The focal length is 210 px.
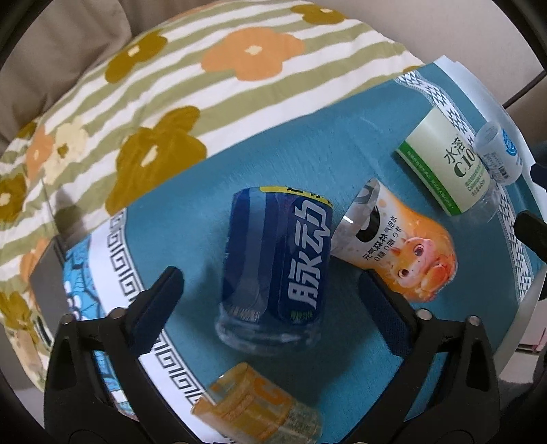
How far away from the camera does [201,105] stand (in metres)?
0.42

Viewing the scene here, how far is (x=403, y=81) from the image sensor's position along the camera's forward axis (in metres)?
0.22

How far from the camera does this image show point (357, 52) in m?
0.44

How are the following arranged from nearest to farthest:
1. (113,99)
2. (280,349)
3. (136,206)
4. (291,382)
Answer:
(280,349) → (291,382) → (136,206) → (113,99)

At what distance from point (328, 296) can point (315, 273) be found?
6.1 cm

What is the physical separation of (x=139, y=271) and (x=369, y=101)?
29.7 centimetres

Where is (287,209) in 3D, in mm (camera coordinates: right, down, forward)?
(7, 0, 100)

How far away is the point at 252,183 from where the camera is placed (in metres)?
0.17

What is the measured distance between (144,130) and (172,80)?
164mm

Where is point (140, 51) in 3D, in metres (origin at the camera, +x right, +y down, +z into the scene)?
(-0.463, -0.553, 0.467)

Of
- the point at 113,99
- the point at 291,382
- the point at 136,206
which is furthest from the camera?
the point at 113,99

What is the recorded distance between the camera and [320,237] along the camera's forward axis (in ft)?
0.35

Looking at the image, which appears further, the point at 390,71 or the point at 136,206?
the point at 390,71

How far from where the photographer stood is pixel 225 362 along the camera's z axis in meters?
0.13

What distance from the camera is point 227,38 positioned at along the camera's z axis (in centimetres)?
47.9

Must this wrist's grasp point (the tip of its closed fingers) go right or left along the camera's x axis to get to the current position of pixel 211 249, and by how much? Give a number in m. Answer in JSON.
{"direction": "left", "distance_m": 0.048}

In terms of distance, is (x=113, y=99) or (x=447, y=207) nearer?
(x=447, y=207)

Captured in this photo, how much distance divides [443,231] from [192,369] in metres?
0.22

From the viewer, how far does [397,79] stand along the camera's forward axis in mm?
232

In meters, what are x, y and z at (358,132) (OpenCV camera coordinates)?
(0.083, -0.075, 0.184)

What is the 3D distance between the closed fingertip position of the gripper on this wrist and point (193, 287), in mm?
70

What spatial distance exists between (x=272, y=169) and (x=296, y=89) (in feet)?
1.15

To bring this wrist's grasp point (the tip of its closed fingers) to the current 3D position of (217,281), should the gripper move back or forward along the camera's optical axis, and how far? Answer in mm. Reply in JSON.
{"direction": "forward", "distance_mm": 20}

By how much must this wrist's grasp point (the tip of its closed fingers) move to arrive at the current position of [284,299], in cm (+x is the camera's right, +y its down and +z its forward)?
(0.6, 0.6, -4.0)

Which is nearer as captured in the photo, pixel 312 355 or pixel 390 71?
pixel 312 355

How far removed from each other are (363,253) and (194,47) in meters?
0.70

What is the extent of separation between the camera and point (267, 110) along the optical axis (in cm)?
41.0
